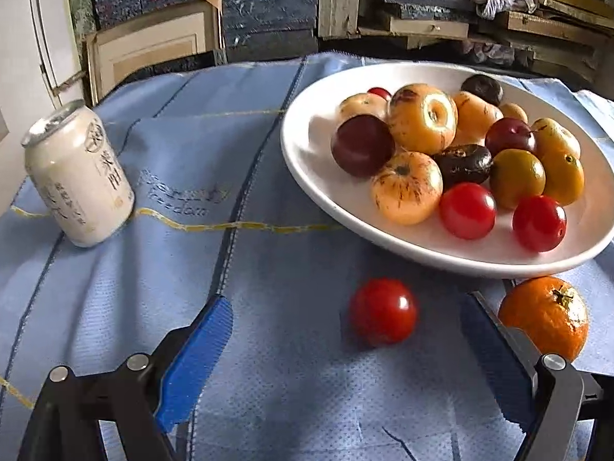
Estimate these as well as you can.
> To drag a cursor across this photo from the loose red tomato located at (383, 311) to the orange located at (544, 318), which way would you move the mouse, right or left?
right
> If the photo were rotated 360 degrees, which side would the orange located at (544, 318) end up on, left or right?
right
